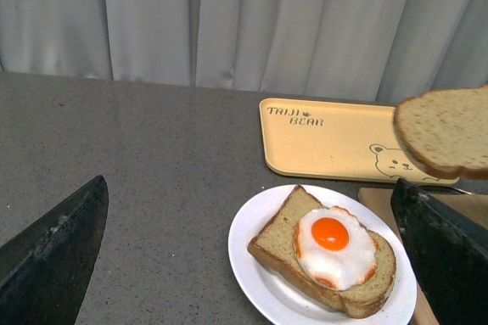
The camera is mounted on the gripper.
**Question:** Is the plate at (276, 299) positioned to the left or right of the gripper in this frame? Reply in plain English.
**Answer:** Horizontally, the plate at (276, 299) is offset from the gripper to the right.

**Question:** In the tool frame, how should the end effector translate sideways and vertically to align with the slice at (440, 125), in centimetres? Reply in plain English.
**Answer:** Aligning the claw with the slice at (440, 125) in the end effector's frame takes 20.5 cm right and 9.4 cm down.

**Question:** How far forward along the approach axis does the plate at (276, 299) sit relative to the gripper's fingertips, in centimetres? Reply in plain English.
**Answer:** To be level with the plate at (276, 299), the gripper must still advance 12.4 cm.

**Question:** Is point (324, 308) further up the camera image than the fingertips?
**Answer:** No.

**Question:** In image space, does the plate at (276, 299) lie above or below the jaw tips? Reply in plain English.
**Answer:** The plate at (276, 299) appears below the jaw tips in the picture.

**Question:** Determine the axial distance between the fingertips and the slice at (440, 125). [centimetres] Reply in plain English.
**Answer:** The forward offset of the slice at (440, 125) from the gripper's fingertips along the approach axis is 20.1 cm.

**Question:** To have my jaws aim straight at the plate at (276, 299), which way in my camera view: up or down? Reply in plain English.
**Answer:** In the gripper's camera frame, the direction toward the plate at (276, 299) is down.

